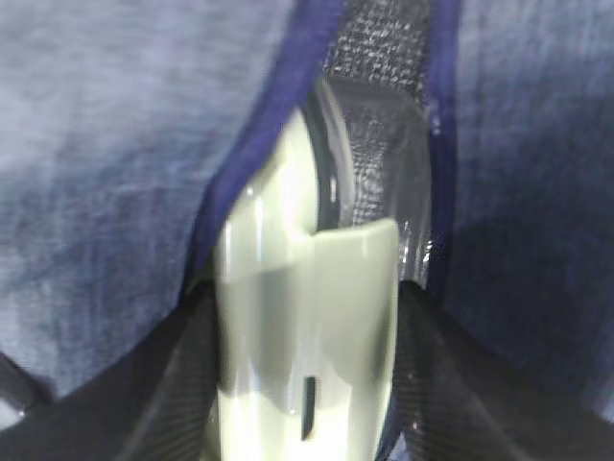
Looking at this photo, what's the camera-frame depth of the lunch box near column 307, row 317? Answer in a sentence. I'd estimate 9.8 centimetres.
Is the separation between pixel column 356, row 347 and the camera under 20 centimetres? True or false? true
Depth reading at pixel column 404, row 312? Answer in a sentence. I'd say 10.3 centimetres.
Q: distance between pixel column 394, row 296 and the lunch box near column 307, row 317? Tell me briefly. Best guess: 2.2 centimetres.
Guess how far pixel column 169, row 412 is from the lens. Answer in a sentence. The depth is 7.6 centimetres.
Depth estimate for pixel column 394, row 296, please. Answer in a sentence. I'd say 10.6 centimetres.
